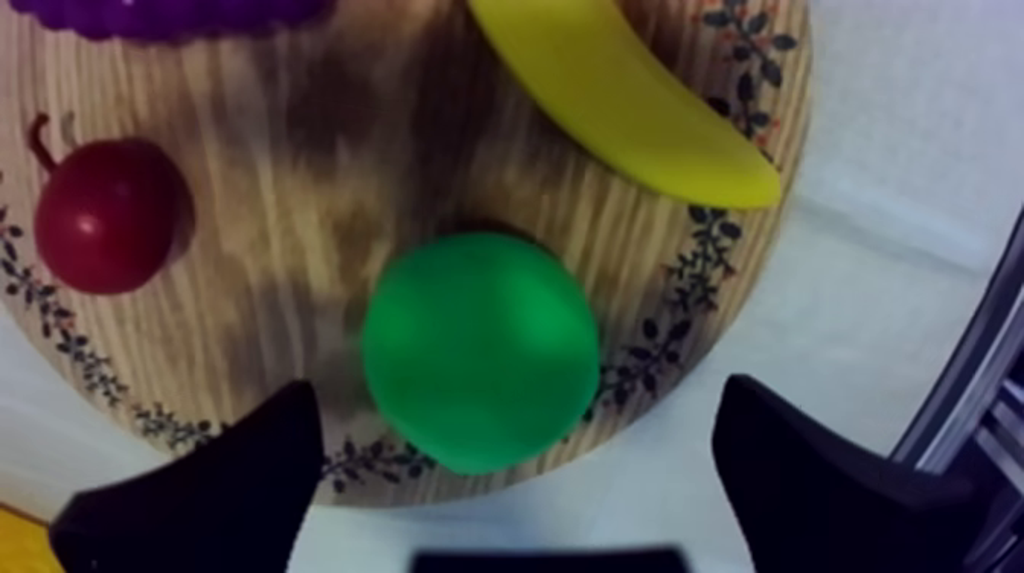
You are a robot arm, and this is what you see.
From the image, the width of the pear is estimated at 6.7 centimeters.
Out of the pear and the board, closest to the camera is the pear.
